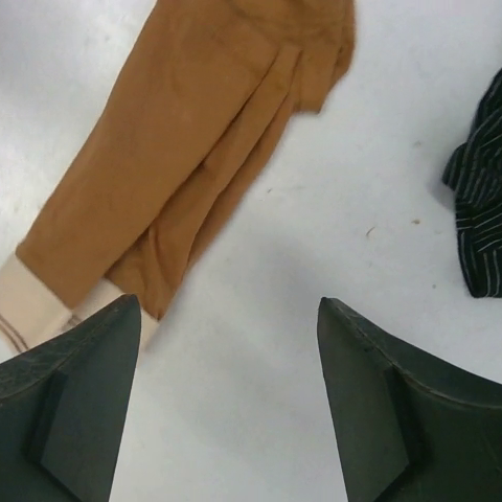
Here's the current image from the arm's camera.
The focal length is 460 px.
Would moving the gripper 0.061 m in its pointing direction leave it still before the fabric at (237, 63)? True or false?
true

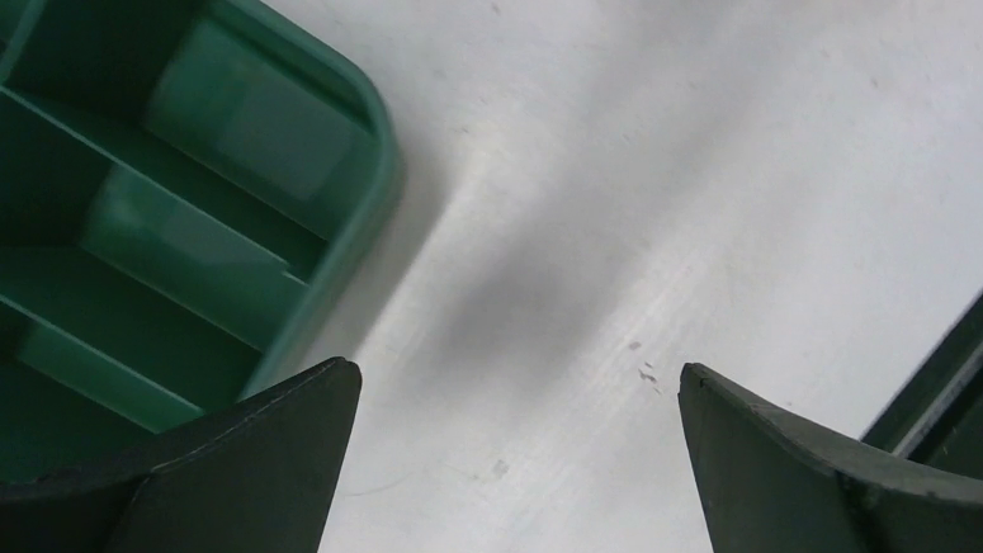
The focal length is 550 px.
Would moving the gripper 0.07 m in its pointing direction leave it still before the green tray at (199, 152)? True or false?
true

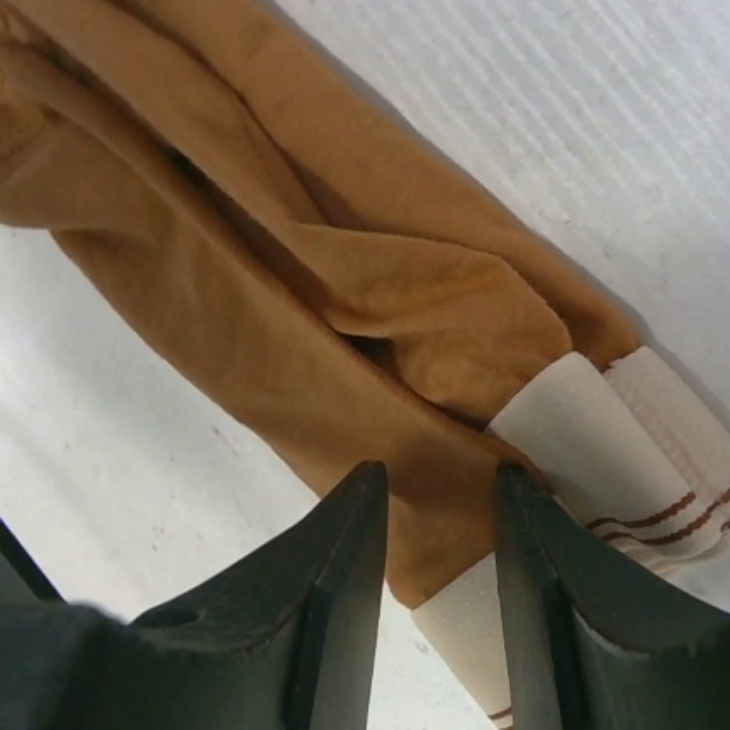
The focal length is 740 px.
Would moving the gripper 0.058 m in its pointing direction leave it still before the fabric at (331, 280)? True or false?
false

